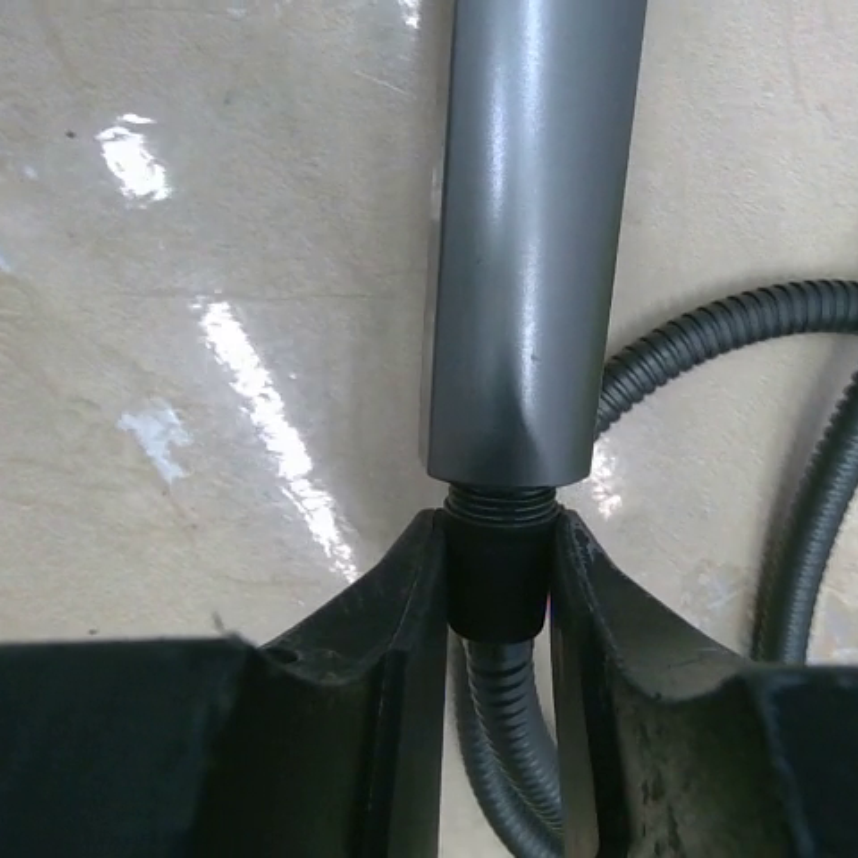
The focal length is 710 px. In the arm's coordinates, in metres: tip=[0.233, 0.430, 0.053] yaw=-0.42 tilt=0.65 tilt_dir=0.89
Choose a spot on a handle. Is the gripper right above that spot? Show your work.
Handle: at (529, 233)
Spot straight below the gripper: (501, 524)
Error right in the picture ~ 0.001 m
Error up in the picture ~ 0.059 m
Picture right, in the arm's axes = (cos(yaw), sin(yaw)) = (cos(-0.42), sin(-0.42)) = (0.913, -0.408)
Picture up, in the arm's axes = (-sin(yaw), cos(yaw)) = (0.408, 0.913)
Move = error right * picture right + error up * picture up = 0.001 * (0.913, -0.408) + 0.059 * (0.408, 0.913) = (0.025, 0.053) m
Goal = tip + move = (0.233, 0.430) + (0.025, 0.053) = (0.258, 0.483) m
Distance to move = sqrt(0.025**2 + 0.053**2) = 0.059 m
Lined up (within 0.02 m)? 0.059 >= 0.02, so no
